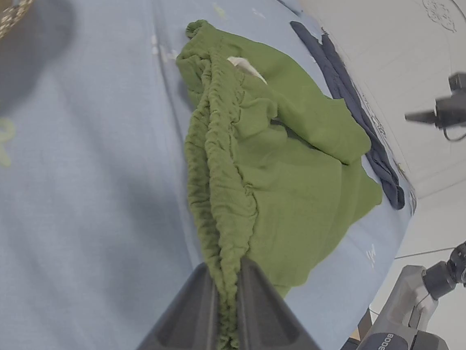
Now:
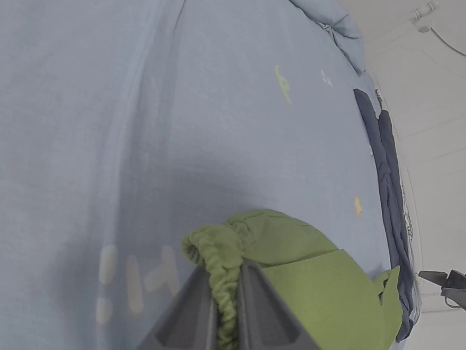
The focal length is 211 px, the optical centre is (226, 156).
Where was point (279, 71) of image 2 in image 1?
[216, 6]
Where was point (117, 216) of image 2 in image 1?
[154, 36]
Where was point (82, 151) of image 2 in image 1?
[137, 20]
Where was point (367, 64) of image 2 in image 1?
[310, 9]
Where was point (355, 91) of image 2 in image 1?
[292, 22]
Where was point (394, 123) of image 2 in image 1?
[341, 46]
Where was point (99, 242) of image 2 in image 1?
[149, 41]
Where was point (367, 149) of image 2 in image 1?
[308, 57]
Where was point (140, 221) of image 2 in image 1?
[162, 39]
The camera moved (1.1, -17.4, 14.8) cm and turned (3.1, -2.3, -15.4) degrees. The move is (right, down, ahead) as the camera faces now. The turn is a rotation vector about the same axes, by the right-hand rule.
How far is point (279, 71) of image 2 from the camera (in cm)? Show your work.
Match in image 1: (216, 6)
Lens distortion: too large to triangulate
Depth by eye ~ 23.6 cm
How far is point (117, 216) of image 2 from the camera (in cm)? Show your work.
Match in image 1: (154, 36)
Lens distortion: too large to triangulate
Depth by eye ~ 8.6 cm
